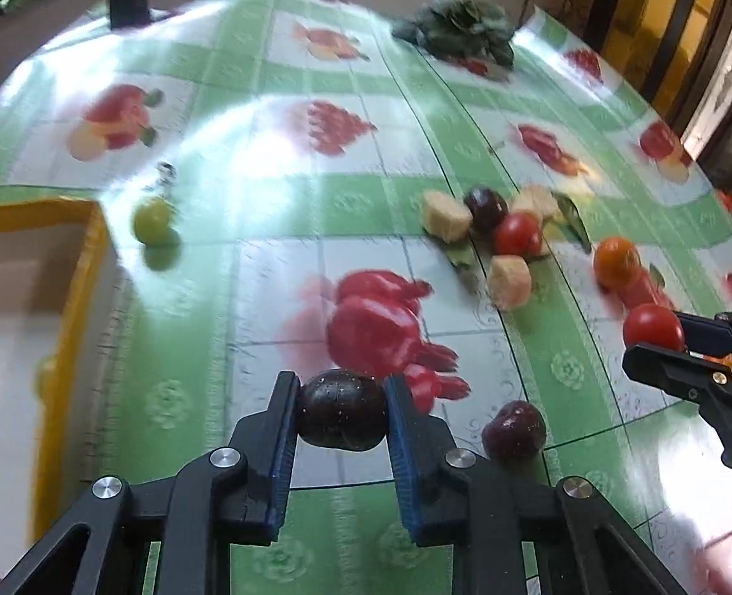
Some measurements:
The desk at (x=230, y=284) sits one hundred ninety-six millimetres from the camera.
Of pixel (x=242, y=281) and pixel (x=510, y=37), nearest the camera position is pixel (x=242, y=281).
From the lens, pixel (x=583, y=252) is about two hundred fifty-six millimetres away.
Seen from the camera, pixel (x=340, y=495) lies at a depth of one hundred forty-three millimetres.
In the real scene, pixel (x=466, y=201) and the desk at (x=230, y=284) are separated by one hundred fifty-one millimetres, point to point.
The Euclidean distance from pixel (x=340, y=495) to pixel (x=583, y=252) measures two hundred thirty-two millimetres.
